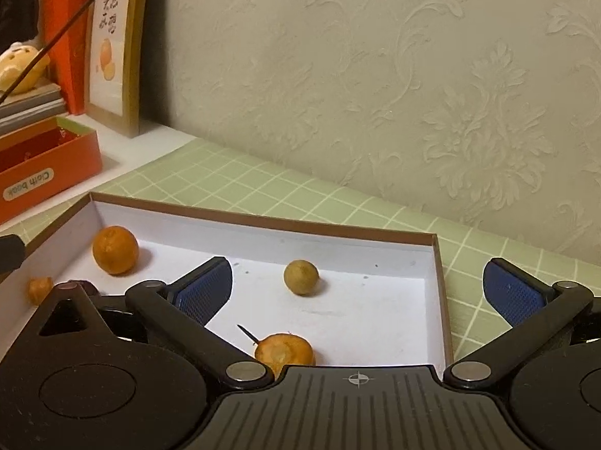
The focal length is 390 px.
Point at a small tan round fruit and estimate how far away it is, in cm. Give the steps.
Position in the image: (301, 277)
Endpoints: (283, 278), (320, 278)
Size in pixels = 320 - 283 = 37 px
Actual size ≈ 2.8 cm
Distance from the camera = focal length * actual size / size in pixels = 390 * 2.8 / 37 = 29.5 cm
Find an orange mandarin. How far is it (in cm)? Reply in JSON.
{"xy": [114, 249], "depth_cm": 26.5}
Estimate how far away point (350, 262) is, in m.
0.305
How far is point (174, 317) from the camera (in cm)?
7.3
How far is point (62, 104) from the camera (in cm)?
66.0
